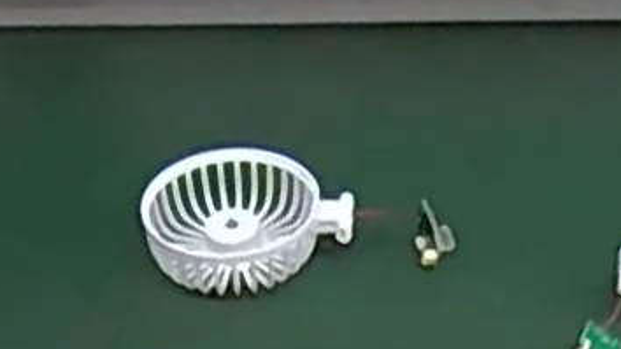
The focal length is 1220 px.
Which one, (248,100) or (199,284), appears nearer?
(199,284)

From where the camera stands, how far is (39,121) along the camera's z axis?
0.907 m

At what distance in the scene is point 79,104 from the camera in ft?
2.984

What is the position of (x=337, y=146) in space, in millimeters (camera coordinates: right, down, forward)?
(22, -23, 984)

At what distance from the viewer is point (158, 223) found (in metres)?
0.626

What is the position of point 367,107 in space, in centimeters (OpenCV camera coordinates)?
(4.5, -5.3, 97.4)

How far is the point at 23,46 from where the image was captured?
2.909 feet

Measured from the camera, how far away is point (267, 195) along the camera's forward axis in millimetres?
640

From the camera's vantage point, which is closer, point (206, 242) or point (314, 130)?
point (206, 242)

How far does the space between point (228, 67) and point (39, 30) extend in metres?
0.148

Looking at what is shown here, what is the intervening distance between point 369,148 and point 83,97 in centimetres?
23.5

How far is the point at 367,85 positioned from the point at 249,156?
33.2 centimetres

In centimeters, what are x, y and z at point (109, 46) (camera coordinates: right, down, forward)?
(-15.1, -9.6, 90.8)

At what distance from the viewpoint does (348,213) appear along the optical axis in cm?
61.3

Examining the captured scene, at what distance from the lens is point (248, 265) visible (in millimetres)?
601

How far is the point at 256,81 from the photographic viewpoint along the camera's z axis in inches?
37.49

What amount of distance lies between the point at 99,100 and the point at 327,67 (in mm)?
181

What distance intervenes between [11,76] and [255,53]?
187mm

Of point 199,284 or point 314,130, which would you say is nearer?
point 199,284

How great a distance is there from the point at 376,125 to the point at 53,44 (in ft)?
0.861

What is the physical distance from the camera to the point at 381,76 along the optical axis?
965 millimetres
